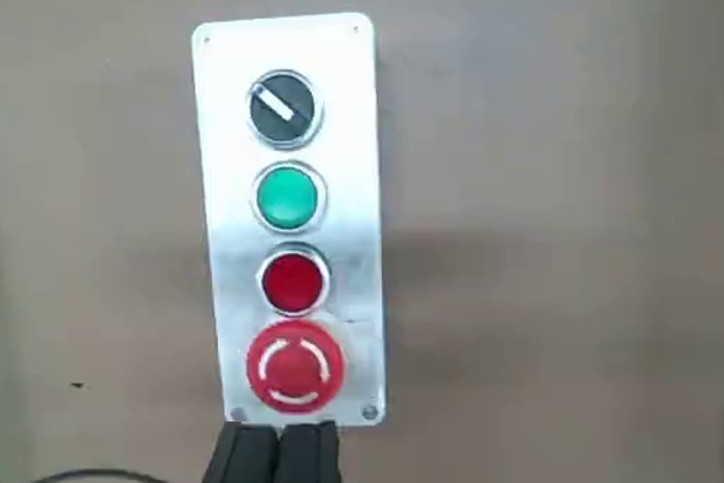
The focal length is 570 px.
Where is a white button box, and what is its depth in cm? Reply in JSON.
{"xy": [290, 211], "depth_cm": 21.8}
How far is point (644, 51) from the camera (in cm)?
26.9
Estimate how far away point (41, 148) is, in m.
0.298
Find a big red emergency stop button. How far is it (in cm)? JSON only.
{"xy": [294, 368], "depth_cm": 22.0}
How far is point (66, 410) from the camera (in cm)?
32.9
